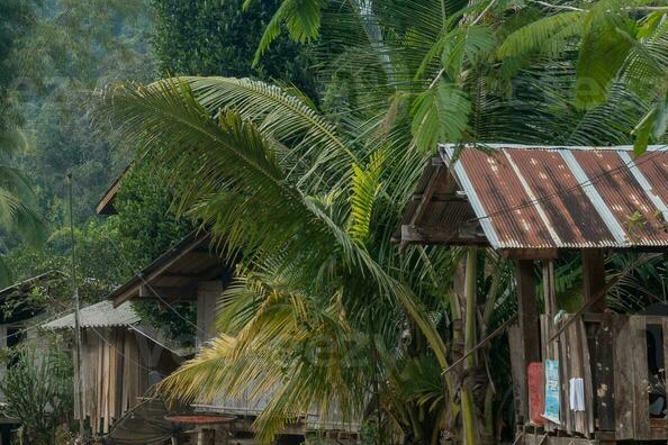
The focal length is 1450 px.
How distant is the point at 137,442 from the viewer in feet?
61.6

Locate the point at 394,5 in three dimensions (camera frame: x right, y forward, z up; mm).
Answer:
(556, 13546, 2021)

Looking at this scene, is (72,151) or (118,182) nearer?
(118,182)

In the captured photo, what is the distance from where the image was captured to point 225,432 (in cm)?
2035

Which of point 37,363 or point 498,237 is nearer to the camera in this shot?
point 498,237

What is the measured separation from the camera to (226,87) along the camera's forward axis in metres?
14.8

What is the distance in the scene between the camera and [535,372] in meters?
12.1

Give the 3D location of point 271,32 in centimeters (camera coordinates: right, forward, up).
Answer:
(-28, 654, 86)

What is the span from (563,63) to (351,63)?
200 cm

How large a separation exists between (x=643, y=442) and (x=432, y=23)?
416 centimetres

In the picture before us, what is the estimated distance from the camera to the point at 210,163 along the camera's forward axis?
1314cm

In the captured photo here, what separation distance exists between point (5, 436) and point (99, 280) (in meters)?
4.58

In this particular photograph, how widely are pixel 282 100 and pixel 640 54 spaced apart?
9.38 m

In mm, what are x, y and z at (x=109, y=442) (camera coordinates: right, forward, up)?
(-2965, 19200, -2912)

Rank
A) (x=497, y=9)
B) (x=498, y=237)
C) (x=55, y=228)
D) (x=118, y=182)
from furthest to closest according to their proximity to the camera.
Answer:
(x=55, y=228) > (x=118, y=182) > (x=498, y=237) > (x=497, y=9)

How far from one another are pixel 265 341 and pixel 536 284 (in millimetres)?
2676

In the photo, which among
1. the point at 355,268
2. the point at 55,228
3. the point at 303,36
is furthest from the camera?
the point at 55,228

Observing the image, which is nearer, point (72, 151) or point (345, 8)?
point (345, 8)

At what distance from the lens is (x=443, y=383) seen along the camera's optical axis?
13840 mm

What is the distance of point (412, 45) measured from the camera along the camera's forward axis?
13.4 meters

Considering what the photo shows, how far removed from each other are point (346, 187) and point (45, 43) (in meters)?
6.78

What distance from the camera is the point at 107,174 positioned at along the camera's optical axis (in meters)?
38.0

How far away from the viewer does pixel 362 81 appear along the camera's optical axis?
47.6ft
